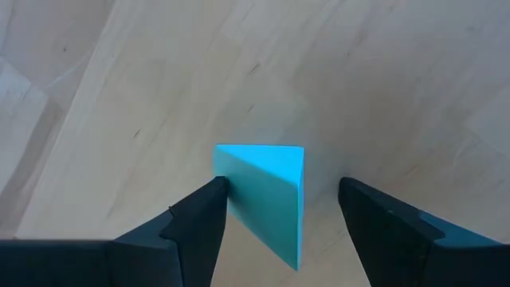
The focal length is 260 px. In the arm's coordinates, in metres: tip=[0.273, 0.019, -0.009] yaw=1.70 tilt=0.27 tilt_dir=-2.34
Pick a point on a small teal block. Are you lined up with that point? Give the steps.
Small teal block: pixel (260, 168)
Spot straight below the gripper: (281, 191)
Offset right in the picture ≈ -0.006 m
Offset up in the picture ≈ 0.013 m
Picture right, in the arm's axes = (cos(yaw), sin(yaw)) = (cos(1.70), sin(1.70)) = (-0.129, 0.992)
Picture up, in the arm's axes = (-sin(yaw), cos(yaw)) = (-0.992, -0.129)
Move = offset right × picture right + offset up × picture up = -0.006 × (-0.129, 0.992) + 0.013 × (-0.992, -0.129) = (-0.012, -0.008) m
Target = tip + move = (0.273, 0.019) + (-0.012, -0.008) = (0.261, 0.011) m
Length of the move = √((-0.012)² + (-0.008)²) = 0.014 m
Lined up (within 0.02 m)? 0.014 < 0.02, so yes
